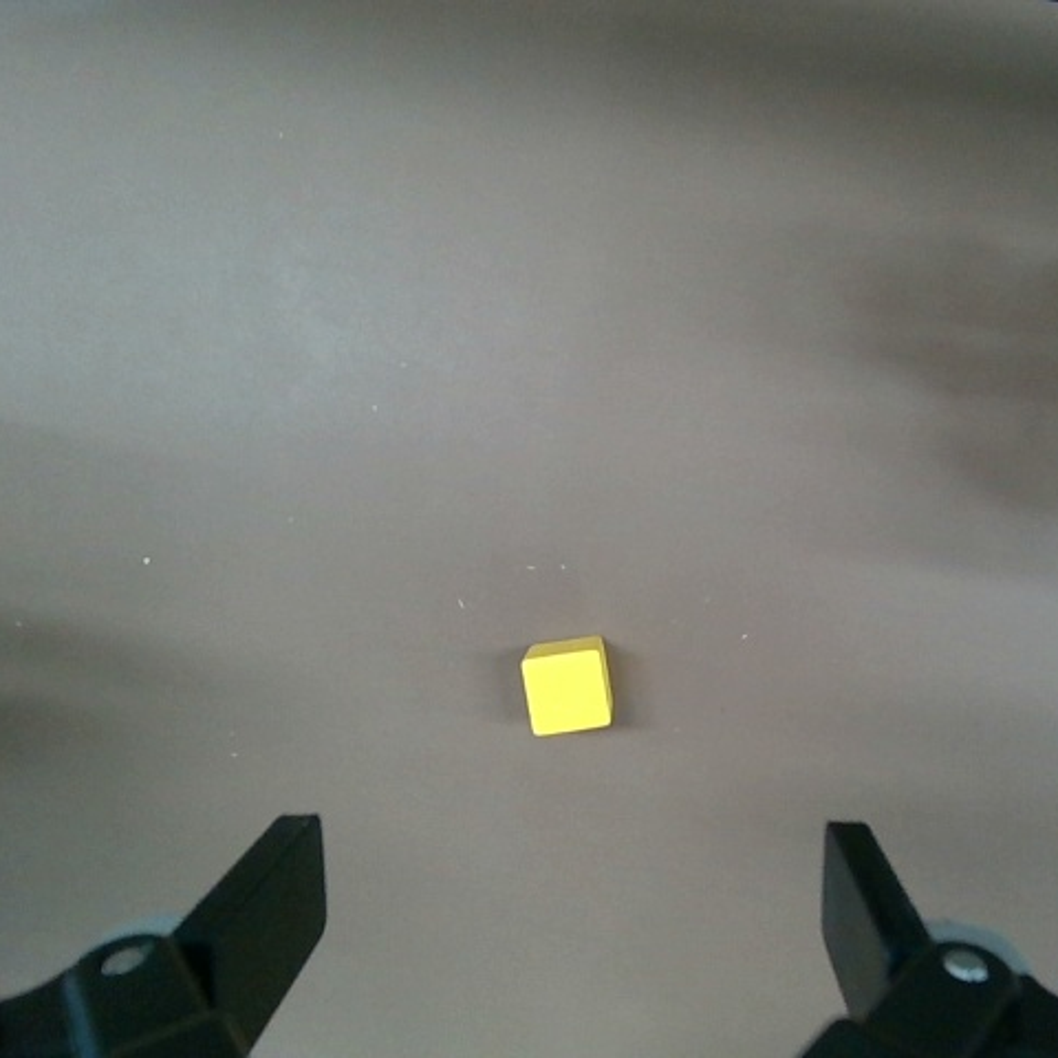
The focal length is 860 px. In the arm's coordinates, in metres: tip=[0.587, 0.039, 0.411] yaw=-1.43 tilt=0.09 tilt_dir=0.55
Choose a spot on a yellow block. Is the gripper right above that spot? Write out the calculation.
Yellow block: at (567, 673)
Spot straight below the gripper: (637, 597)
Gap right in the image ≈ -0.043 m
Gap up in the image ≈ -0.042 m
Image right, in the arm's axes = (cos(yaw), sin(yaw)) = (cos(-1.43), sin(-1.43)) = (0.140, -0.990)
Image up, in the arm's axes = (-sin(yaw), cos(yaw)) = (0.990, 0.140)
Move = gap right × image right + gap up × image up = -0.043 × (0.140, -0.990) + (-0.042) × (0.990, 0.140) = (-0.048, 0.037) m
New position = tip + move = (0.587, 0.039) + (-0.048, 0.037) = (0.539, 0.076) m
Distance to move = √((-0.048)² + 0.037²) = 0.061 m
Lined up (within 0.02 m)? 0.061 ≥ 0.02, so no
